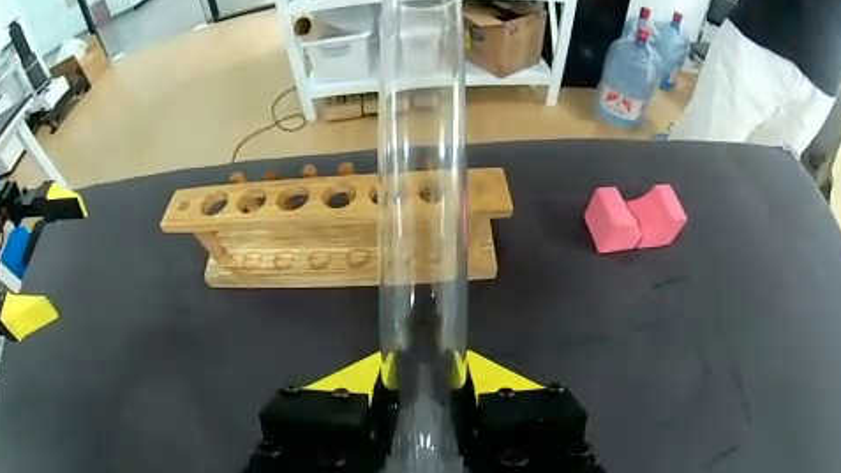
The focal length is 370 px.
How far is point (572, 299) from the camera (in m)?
0.272
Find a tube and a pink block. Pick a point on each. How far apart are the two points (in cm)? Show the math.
Tube: pixel (420, 196), depth ≈ 9.6 cm
Pink block: pixel (660, 214), depth ≈ 28.0 cm
Offset in the image plane ≈ 19.7 cm
Depth offset = 28.0 - 9.6 = 18.4 cm
Total distance = √(offset in the image plane² + depth offset²) = √(19.7² + 18.4²) = 27.0 cm
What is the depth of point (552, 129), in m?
1.573
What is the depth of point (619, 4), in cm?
136.7
